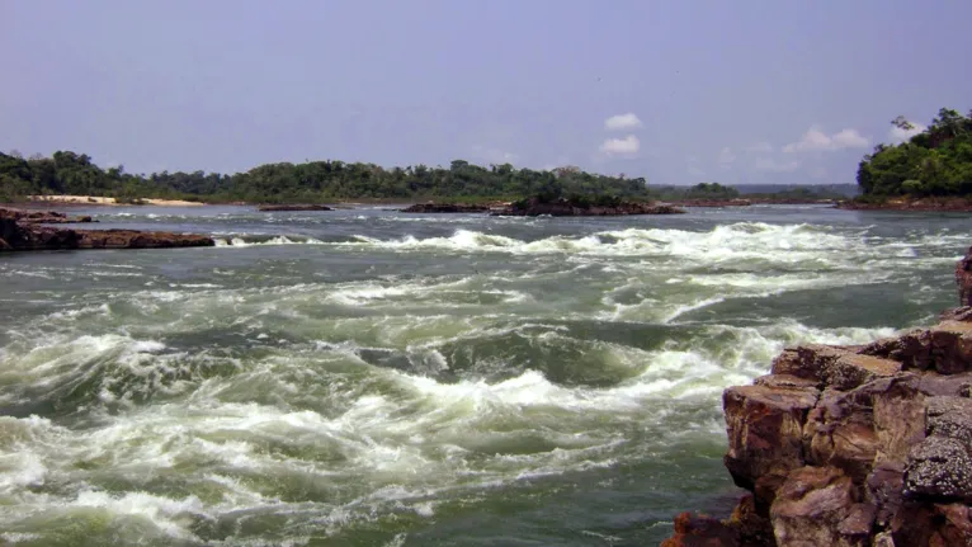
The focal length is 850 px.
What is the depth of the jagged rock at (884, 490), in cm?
499.6
